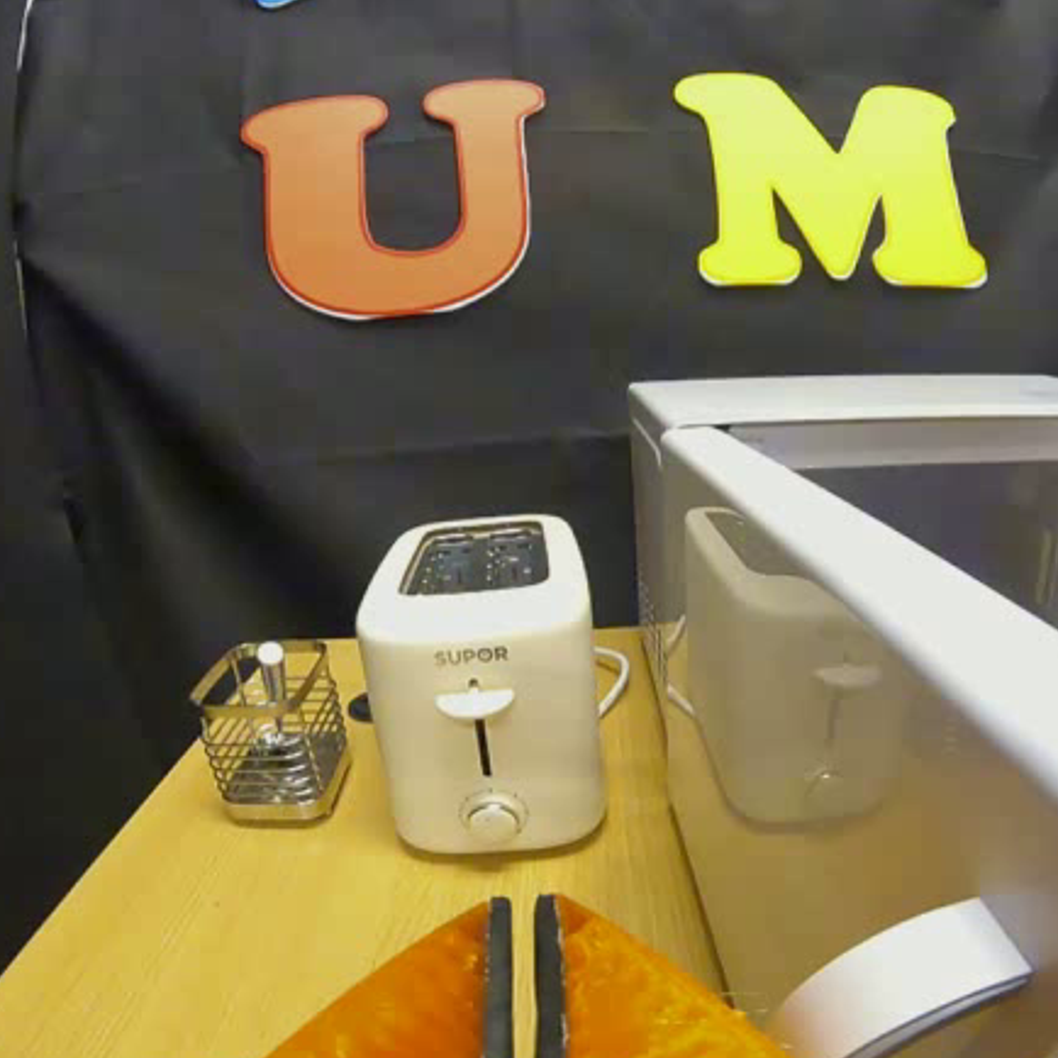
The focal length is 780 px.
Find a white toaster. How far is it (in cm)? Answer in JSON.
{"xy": [481, 603], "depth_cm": 37.1}
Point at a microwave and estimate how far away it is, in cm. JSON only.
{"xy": [849, 754], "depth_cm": 15.8}
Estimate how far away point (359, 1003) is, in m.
0.096
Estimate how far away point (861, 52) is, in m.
0.652
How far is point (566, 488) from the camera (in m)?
0.747
